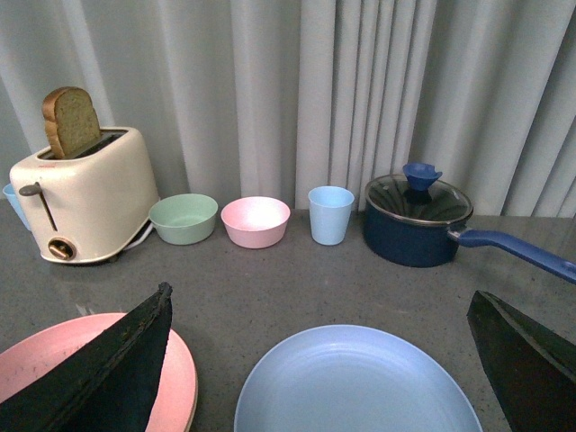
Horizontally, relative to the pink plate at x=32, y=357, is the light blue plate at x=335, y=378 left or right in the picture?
Right
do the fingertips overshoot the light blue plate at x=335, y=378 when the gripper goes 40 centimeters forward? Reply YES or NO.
YES
